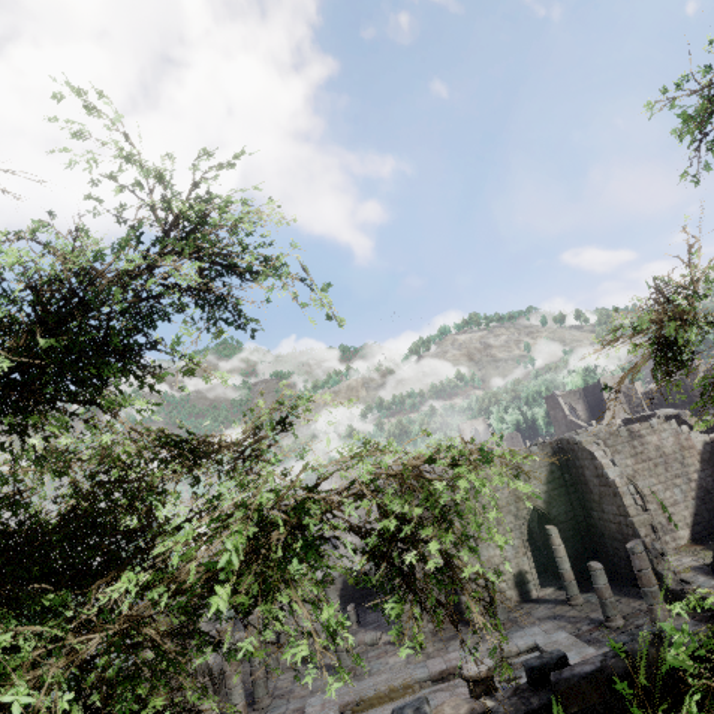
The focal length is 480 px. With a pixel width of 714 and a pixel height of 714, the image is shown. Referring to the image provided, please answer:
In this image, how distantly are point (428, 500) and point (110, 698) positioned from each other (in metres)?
3.27

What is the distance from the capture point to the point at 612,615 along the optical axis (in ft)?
58.2

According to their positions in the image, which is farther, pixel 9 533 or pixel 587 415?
pixel 587 415

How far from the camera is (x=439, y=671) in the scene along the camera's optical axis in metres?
17.9

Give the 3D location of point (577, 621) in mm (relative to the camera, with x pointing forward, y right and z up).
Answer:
(19249, 9061, -10752)

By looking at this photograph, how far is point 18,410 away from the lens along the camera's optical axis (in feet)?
11.0

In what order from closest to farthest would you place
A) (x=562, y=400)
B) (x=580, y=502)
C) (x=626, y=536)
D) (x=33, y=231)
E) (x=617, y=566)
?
(x=33, y=231)
(x=626, y=536)
(x=617, y=566)
(x=580, y=502)
(x=562, y=400)

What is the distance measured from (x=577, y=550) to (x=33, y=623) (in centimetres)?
2587

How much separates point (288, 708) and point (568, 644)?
10.9 m

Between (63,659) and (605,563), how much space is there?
2578 centimetres

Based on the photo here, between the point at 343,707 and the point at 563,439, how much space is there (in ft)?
51.4

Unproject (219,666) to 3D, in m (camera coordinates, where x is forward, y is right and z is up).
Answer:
(24.47, -6.38, -14.77)

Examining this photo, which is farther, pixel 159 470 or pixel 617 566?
pixel 617 566

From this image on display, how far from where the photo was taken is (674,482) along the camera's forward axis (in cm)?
2512

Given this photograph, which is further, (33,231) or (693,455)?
(693,455)

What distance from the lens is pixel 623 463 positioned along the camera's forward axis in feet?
83.2

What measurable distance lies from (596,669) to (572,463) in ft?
68.3

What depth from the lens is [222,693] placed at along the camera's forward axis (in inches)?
927

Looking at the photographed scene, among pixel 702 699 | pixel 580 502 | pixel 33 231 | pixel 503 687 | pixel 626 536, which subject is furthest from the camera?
pixel 580 502

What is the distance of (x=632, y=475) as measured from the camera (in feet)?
82.7

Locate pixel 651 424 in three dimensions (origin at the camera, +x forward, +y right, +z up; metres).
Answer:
(25.85, 16.82, -3.81)

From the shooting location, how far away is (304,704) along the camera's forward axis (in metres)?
19.4

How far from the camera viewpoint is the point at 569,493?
2480 centimetres
